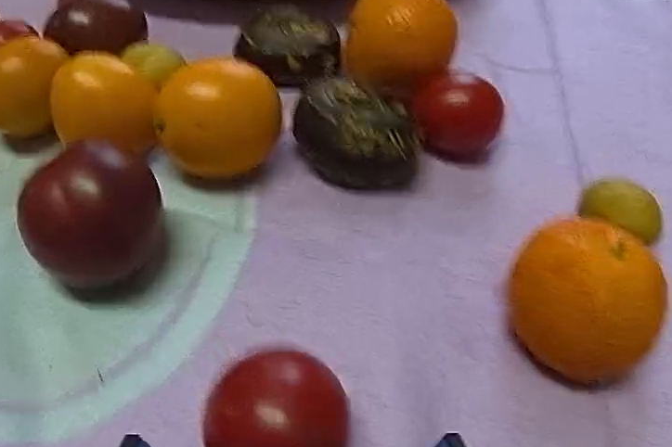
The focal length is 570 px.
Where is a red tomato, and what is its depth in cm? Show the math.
Position in the image: (276, 426)
Edge pixels: (201, 427), (350, 427)
Span in the image = 350 − 201 = 149 px
Physical span ≈ 3.0 cm
Depth = focal length × physical span ÷ span in the image = 570 × 3.0 ÷ 149 = 11.5 cm
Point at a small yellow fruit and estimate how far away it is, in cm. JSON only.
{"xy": [622, 210], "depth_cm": 15.0}
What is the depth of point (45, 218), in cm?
13.1
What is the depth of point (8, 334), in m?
0.142
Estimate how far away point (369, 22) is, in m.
0.183
